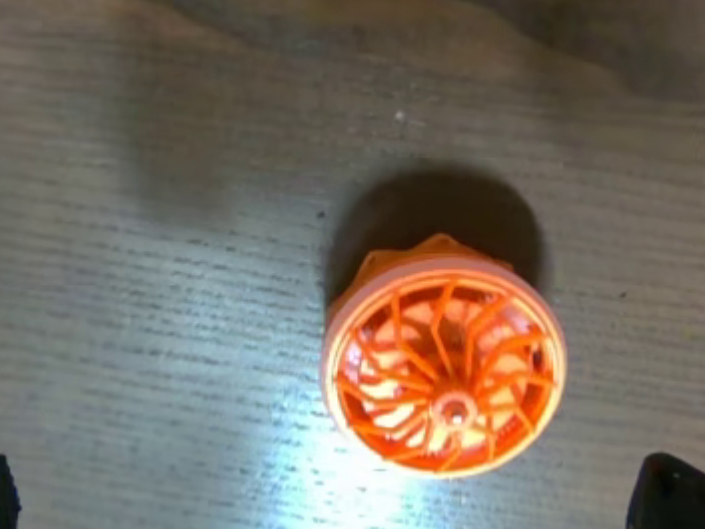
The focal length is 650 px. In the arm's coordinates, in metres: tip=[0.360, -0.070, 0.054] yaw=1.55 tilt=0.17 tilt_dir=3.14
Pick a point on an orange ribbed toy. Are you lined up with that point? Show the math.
Orange ribbed toy: pixel (446, 380)
Where the gripper would land: (309, 322)
Error right in the picture ~ 0.028 m
Error up in the picture ~ 0.000 m
Picture right, in the arm's axes = (cos(yaw), sin(yaw)) = (cos(1.55), sin(1.55)) = (0.021, 1.000)
Picture up, in the arm's axes = (-sin(yaw), cos(yaw)) = (-1.000, 0.021)
Move = error right * picture right + error up * picture up = 0.028 * (0.021, 1.000) + 0.000 * (-1.000, 0.021) = (0.001, 0.028) m
Target = tip + move = (0.360, -0.070) + (0.001, 0.028) = (0.361, -0.042) m
Distance to move = sqrt(0.001**2 + 0.028**2) = 0.028 m
Lined up (within 0.02 m)? 0.028 >= 0.02, so no
